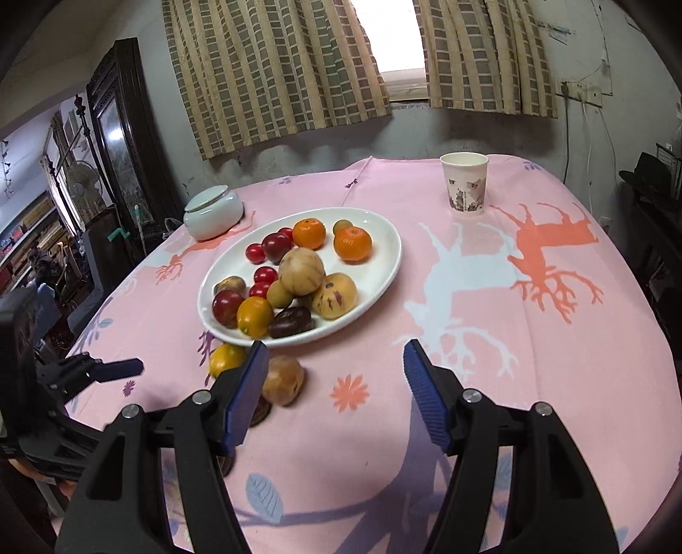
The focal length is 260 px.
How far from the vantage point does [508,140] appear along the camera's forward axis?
741mm

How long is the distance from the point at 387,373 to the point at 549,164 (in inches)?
43.40

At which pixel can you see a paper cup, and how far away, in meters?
(465, 186), 0.311 meters

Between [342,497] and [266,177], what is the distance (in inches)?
50.22

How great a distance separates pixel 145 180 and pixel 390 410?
158.8 centimetres

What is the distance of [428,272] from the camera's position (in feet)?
0.908

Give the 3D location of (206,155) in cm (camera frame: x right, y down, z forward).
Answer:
(-64.8, -60.7, 107.9)

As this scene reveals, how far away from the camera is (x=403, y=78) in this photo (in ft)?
2.456

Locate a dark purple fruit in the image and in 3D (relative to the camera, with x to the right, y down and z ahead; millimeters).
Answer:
(291, 322), at (-40, 38, 223)

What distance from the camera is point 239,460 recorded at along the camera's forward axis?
163mm

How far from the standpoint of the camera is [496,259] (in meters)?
0.256

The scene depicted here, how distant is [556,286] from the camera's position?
0.643 ft

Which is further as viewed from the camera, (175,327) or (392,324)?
(175,327)

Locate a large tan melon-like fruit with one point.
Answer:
(301, 272)

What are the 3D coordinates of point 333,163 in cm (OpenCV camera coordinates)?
(-2.1, -49.0, 104.8)

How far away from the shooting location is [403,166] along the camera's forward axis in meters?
0.531

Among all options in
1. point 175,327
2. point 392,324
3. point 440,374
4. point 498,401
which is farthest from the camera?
point 175,327

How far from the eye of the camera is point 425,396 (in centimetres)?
9.0

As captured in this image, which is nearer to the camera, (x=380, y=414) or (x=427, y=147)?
(x=380, y=414)

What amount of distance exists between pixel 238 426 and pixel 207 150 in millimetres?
1349

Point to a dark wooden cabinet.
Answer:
(124, 141)
